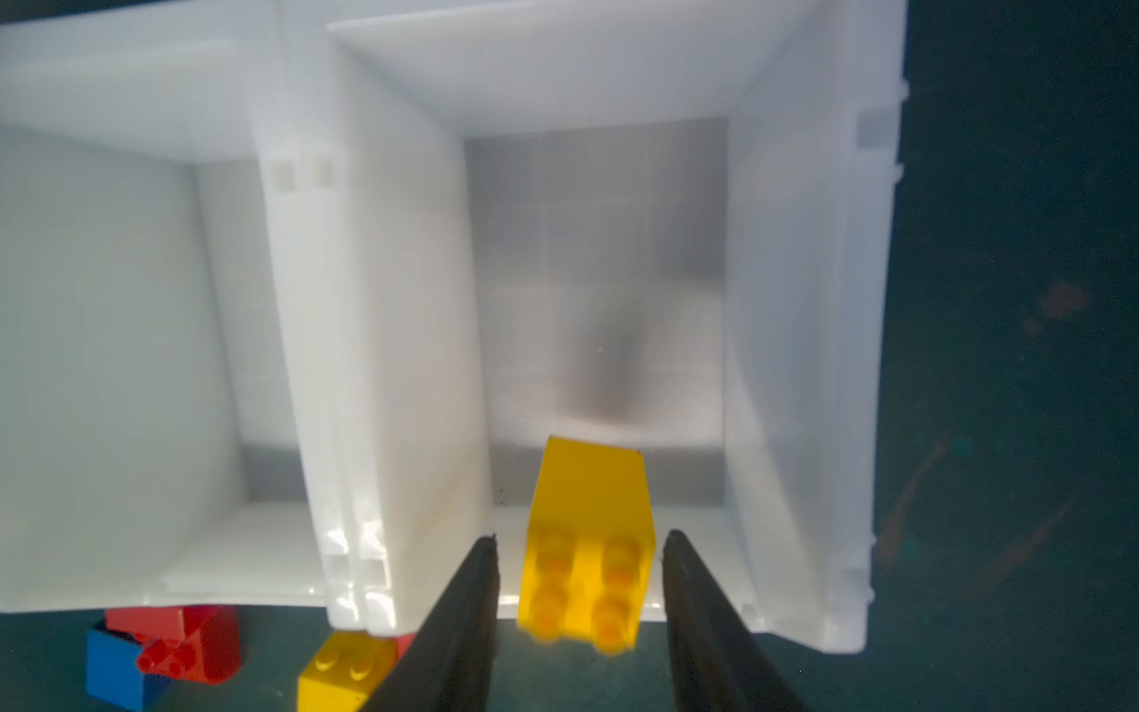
(1) Not the length, the width: how wide is the yellow brick seen at x=591, y=537? [cm] Number only.
Solution: 3.1
(2) Checking: how far is the blue brick seen at x=116, y=683 from my camera right now? [cm] Number only.
Solution: 20.4
